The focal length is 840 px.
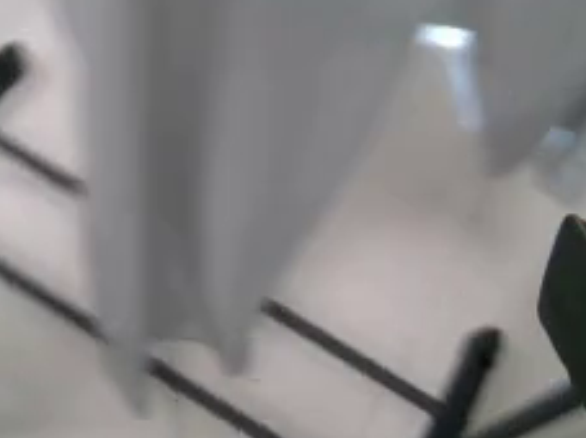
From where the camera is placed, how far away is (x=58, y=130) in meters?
1.090

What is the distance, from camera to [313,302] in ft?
3.508

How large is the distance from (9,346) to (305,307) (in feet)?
1.218

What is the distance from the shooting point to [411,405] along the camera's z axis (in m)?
1.041

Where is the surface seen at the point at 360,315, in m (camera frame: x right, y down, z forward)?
(0.083, 0.124, 1.079)

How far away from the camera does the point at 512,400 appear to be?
3.517 ft

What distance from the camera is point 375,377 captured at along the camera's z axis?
1043 mm

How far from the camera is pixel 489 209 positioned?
47.22 inches

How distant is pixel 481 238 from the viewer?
117.7 cm

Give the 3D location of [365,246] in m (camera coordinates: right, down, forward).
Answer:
(0.092, 0.036, 1.125)

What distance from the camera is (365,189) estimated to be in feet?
3.805

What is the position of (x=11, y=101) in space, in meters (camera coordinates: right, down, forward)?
(-0.379, -0.160, 1.090)

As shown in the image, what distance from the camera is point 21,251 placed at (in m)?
0.996
